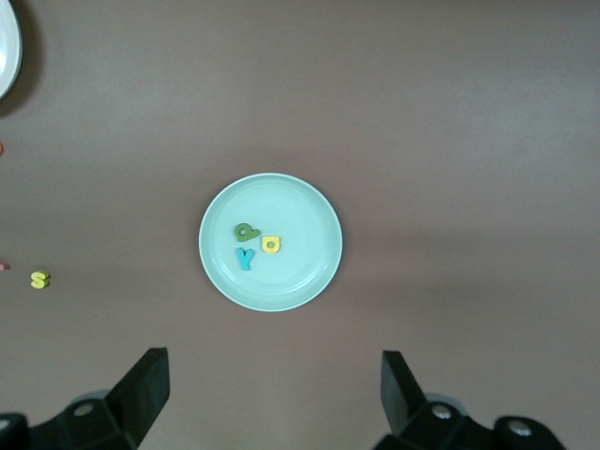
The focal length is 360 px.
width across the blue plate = 8 in
